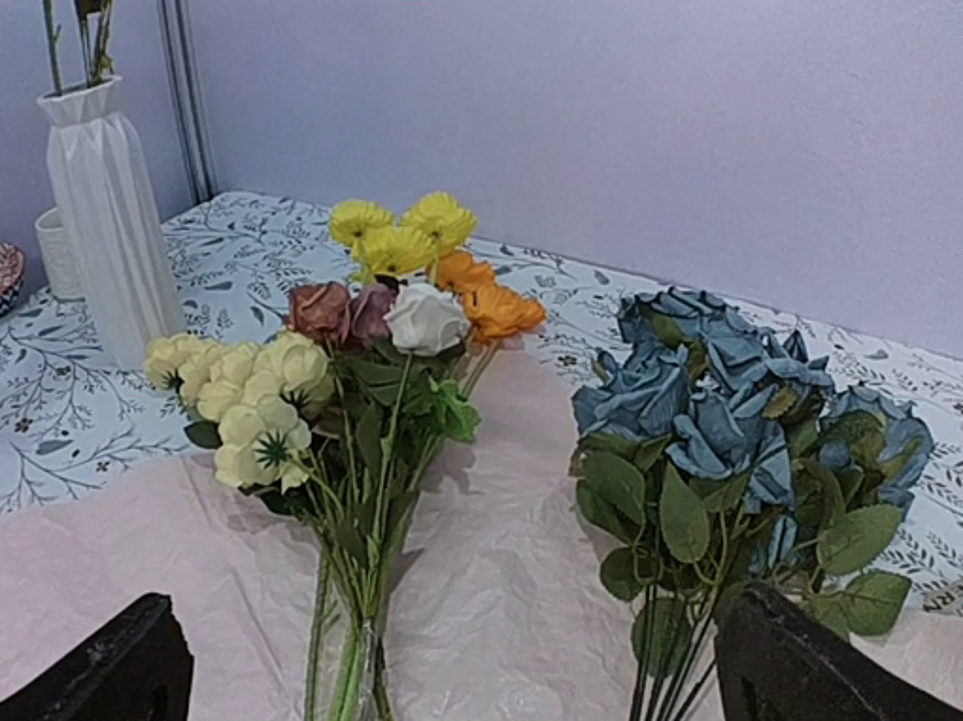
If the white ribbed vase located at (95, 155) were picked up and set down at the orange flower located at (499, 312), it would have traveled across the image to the right.
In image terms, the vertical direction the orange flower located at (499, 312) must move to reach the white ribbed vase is up.
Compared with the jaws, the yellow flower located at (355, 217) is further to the left in the image.
